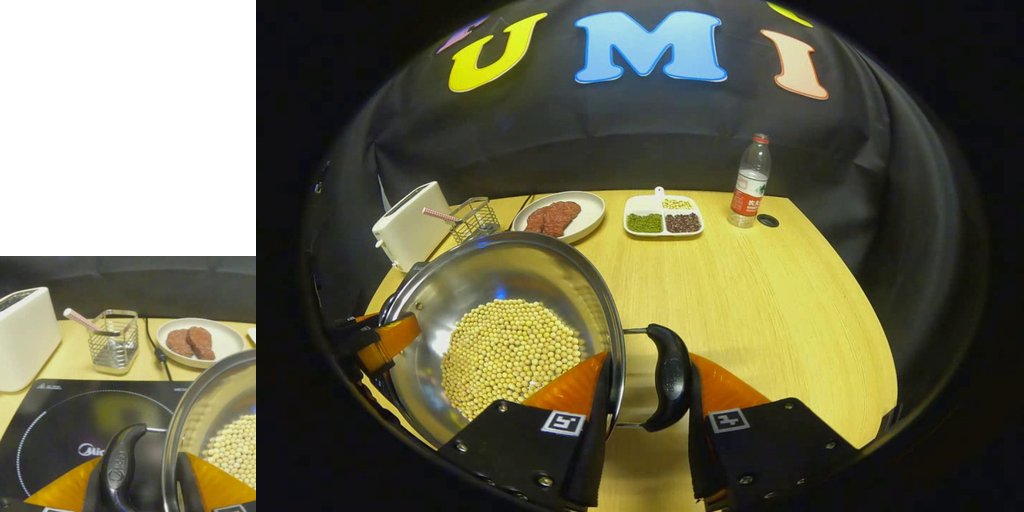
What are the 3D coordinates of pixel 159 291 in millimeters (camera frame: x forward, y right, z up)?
(521, 87, 296)

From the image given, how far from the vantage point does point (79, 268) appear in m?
0.49

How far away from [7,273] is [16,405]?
1.635 ft

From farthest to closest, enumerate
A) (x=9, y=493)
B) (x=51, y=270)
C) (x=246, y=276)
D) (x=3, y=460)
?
(x=51, y=270), (x=246, y=276), (x=3, y=460), (x=9, y=493)

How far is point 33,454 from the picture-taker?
21.6cm

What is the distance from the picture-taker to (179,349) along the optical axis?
43.4cm

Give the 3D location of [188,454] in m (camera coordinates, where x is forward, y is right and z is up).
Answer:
(0.142, 0.044, -0.061)

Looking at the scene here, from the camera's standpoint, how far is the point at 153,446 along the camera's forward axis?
0.21 m

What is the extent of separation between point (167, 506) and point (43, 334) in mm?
451

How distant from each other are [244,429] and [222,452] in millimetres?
44

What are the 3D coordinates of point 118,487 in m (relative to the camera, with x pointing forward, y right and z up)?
(0.113, -0.007, -0.073)

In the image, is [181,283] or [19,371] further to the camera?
[181,283]

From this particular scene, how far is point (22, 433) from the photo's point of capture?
0.795 feet

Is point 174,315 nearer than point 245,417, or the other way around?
point 245,417

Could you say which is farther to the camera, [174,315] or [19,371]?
[174,315]

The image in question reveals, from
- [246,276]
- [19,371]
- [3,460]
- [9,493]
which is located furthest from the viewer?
[246,276]

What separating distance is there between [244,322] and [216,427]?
1.664 feet

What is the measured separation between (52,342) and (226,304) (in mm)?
502

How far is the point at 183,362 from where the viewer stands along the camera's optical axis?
0.40 m

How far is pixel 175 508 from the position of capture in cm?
9.9

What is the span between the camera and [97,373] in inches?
16.43

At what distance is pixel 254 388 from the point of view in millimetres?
212

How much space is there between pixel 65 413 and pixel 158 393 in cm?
13.2
